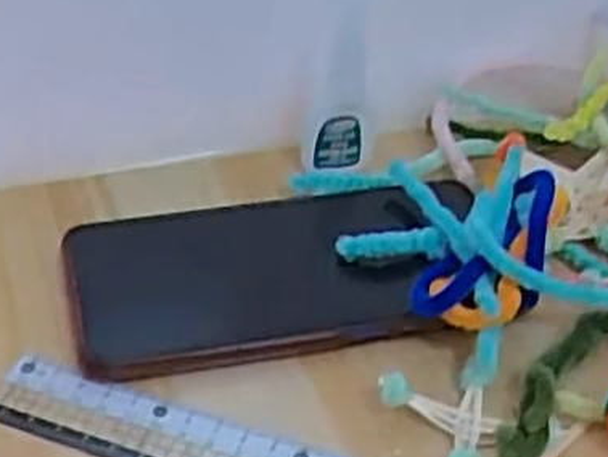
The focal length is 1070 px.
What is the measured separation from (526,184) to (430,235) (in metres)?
0.044

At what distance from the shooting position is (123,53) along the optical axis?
35.8cm

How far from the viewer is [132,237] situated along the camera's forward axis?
412mm

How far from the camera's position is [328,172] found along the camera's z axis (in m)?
0.446

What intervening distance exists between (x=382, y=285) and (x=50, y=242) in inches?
5.04

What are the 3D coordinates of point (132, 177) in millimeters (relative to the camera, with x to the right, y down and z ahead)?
(-75, -22, 470)

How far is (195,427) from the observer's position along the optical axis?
34.5cm

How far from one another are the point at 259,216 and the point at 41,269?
8.6 centimetres

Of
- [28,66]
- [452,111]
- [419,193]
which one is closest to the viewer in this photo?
[28,66]

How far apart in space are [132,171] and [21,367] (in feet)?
0.420

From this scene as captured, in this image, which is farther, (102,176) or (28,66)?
(102,176)

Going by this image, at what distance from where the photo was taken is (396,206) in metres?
0.437

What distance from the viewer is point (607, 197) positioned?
0.449 metres

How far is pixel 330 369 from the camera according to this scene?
37.3 centimetres

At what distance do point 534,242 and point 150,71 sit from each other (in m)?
0.152

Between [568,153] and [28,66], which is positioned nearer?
[28,66]

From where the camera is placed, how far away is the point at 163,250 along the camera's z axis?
0.411m

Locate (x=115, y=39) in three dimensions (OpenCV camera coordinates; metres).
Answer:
(-0.061, -0.061, 0.348)

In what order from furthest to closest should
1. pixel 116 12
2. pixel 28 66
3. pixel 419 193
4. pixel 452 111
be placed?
pixel 452 111 → pixel 419 193 → pixel 28 66 → pixel 116 12

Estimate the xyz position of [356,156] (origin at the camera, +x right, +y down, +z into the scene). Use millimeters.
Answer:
(23, -31, 463)

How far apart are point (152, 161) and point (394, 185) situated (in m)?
0.105

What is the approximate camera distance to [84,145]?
0.430 m

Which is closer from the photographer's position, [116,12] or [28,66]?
[116,12]
